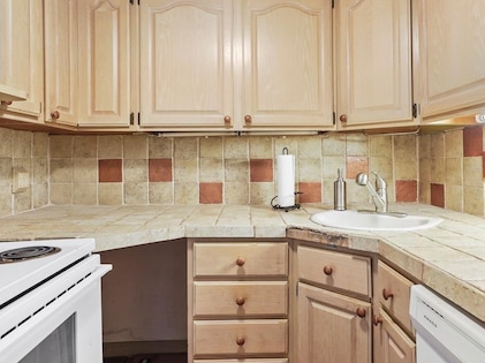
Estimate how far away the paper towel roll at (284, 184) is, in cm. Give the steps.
Edges: (285, 153), (285, 208)
Real size ≈ 28.0 cm
Size in pixels = 208 − 153 = 55 px
Focal length ≈ 310 px
Distance from the camera = focal length × real size ÷ size in pixels = 310 × 28.0 ÷ 55 = 157.8 cm
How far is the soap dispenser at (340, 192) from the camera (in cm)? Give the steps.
Edges: (340, 168), (339, 210)
Real size ≈ 22.2 cm
Size in pixels = √((340 − 339)² + (210 − 168)²) = 42 px
Distance from the camera = focal length × real size ÷ size in pixels = 310 × 22.2 ÷ 42 = 163.9 cm
